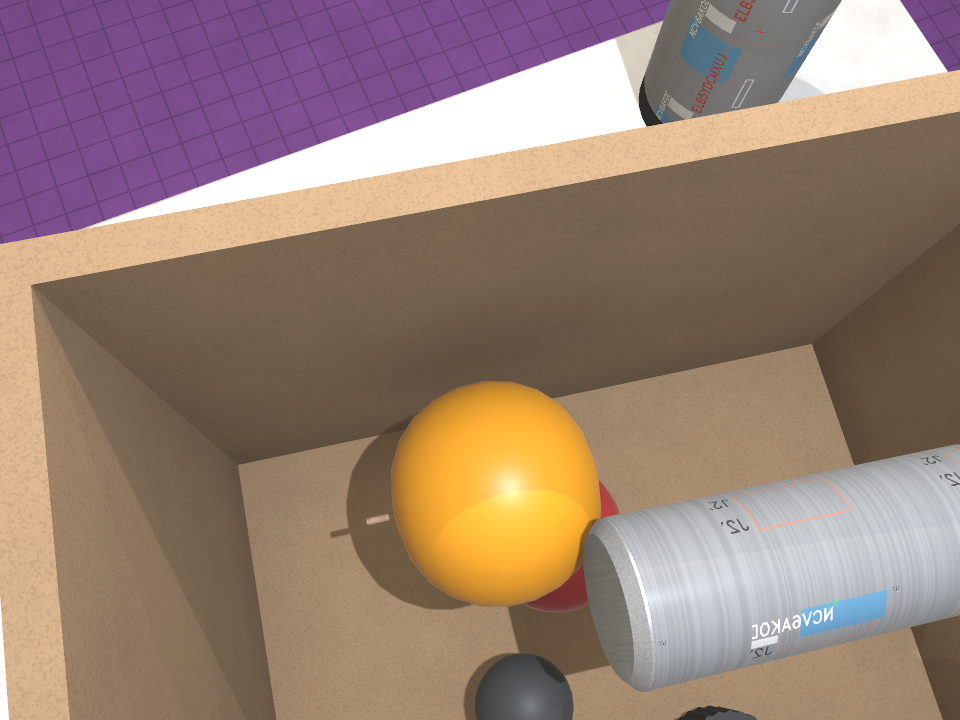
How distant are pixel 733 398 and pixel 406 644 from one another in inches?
7.40

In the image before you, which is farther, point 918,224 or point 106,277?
point 918,224

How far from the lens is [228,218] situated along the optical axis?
21.2cm

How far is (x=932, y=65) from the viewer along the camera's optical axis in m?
0.49

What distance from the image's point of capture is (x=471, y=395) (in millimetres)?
304

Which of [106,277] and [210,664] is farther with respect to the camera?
[210,664]

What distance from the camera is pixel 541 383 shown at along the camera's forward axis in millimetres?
395

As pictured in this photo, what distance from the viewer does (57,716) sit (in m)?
0.18

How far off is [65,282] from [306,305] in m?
0.07

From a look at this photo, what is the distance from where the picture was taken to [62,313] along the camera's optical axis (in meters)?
0.22

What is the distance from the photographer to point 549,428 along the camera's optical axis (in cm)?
29.5

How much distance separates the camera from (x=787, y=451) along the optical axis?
42.4 centimetres

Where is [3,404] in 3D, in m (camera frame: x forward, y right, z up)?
(0.197, -0.103, -0.010)

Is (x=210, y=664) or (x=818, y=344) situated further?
(x=818, y=344)

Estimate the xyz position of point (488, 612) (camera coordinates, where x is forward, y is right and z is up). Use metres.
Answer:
(0.397, 0.004, -0.110)

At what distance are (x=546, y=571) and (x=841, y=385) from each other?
0.20 m

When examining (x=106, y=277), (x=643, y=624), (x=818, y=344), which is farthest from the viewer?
(x=818, y=344)

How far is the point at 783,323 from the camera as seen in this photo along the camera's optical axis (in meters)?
0.39

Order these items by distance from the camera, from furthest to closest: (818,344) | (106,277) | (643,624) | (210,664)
1. (818,344)
2. (210,664)
3. (643,624)
4. (106,277)

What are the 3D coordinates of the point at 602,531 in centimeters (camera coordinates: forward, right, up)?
(27.8, 3.7, -5.2)

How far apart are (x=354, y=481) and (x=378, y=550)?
33mm

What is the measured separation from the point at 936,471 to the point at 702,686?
0.514ft

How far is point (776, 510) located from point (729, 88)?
218 mm
